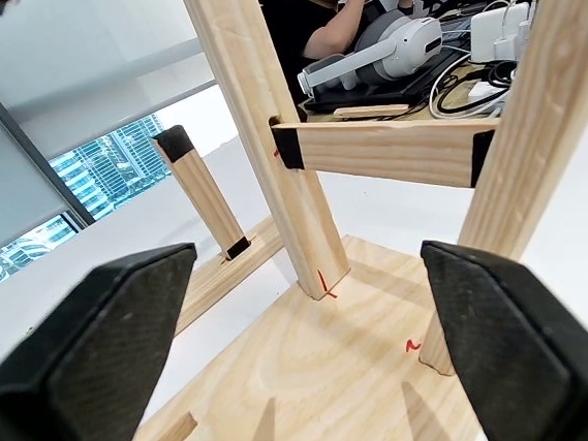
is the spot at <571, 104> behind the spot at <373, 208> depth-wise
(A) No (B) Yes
(A) No

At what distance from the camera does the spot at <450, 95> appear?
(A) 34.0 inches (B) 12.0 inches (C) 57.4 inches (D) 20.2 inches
(D) 20.2 inches

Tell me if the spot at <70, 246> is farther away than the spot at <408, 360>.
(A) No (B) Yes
(B) Yes

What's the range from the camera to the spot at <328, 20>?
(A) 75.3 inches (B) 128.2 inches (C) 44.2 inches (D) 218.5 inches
(C) 44.2 inches

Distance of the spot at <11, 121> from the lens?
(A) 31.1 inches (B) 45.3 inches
(B) 45.3 inches

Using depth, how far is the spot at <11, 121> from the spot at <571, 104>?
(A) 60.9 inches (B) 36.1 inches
(A) 60.9 inches

